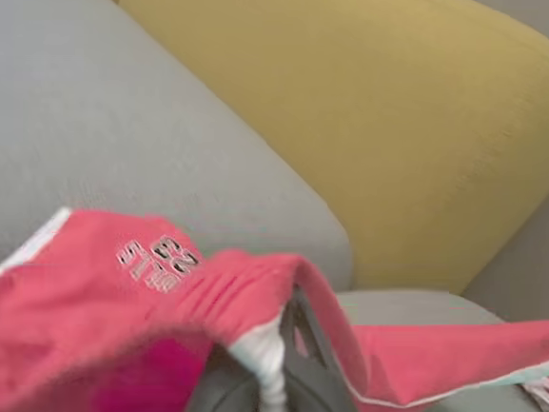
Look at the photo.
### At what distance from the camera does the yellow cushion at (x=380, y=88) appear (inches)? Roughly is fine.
27 inches

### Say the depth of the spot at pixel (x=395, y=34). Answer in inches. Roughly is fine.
27 inches

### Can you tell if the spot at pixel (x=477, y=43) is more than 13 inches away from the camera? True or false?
true

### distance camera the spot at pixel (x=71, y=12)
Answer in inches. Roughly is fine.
31 inches

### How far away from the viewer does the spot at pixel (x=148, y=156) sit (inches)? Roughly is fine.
19 inches

